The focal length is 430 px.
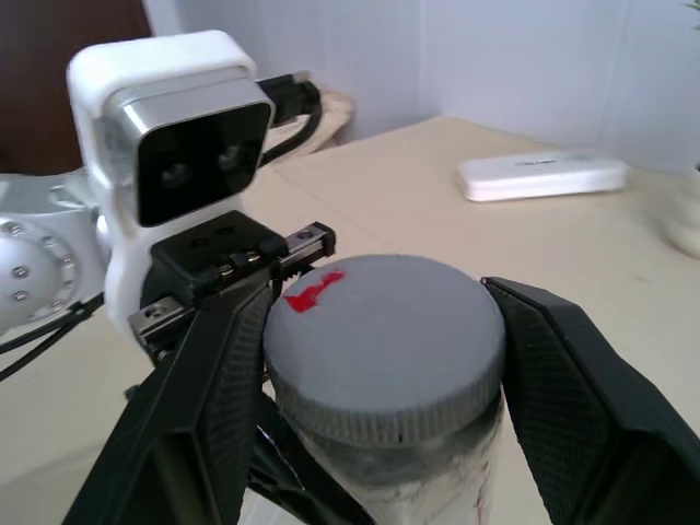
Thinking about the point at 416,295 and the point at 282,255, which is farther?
the point at 282,255

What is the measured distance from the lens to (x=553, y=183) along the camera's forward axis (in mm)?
506

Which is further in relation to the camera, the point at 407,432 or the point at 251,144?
the point at 251,144

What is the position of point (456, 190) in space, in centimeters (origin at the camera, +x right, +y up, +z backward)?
(15.0, 9.3, -56.5)

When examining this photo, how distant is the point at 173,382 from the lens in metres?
0.06

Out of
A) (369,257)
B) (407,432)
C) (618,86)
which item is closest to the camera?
(407,432)

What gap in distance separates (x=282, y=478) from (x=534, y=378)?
58 mm

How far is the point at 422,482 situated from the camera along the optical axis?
8.2 centimetres

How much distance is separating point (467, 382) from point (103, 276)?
0.17 m

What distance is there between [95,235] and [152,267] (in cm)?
5.0

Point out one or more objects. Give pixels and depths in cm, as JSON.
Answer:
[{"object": "lid", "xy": [385, 339], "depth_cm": 8.3}]

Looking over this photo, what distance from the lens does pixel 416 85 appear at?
2.857 ft

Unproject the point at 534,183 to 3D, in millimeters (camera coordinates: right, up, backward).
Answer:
(228, 93, -508)

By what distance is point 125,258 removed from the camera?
147mm

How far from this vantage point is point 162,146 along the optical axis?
108 mm

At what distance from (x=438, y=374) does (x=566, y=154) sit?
57.0cm

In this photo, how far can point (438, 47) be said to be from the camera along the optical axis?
79.9 cm

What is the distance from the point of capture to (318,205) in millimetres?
562
